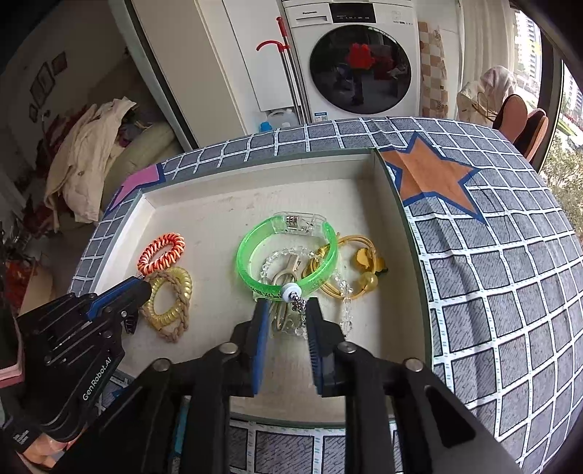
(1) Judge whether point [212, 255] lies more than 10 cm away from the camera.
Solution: yes
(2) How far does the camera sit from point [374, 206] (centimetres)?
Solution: 18.5 cm
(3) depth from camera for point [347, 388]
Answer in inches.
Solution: 2.4 in
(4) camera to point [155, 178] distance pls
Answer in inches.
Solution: 13.2 in
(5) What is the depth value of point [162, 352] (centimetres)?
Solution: 15.0 cm
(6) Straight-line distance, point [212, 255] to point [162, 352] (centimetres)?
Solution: 9.7 cm
